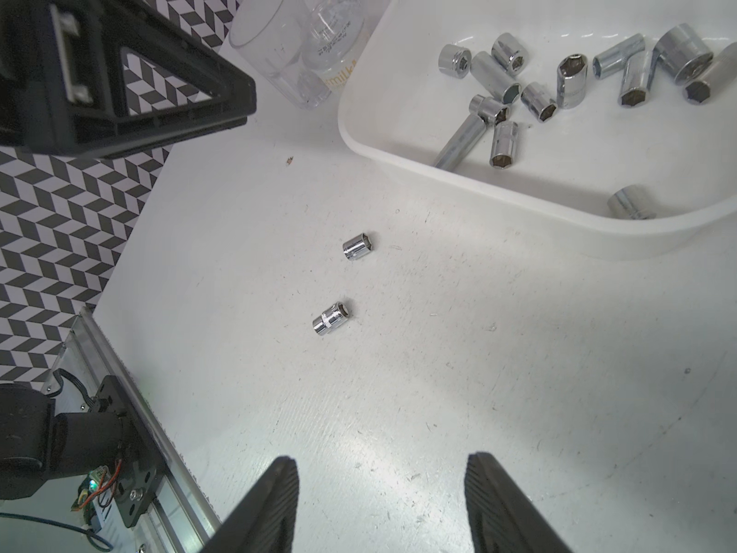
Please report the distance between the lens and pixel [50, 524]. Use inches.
13.8in
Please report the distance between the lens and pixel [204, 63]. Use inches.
5.6in
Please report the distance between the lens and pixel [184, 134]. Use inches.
5.7in
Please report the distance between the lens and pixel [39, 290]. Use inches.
18.3in
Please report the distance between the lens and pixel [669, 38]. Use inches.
7.6in
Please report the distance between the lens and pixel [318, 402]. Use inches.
9.6in
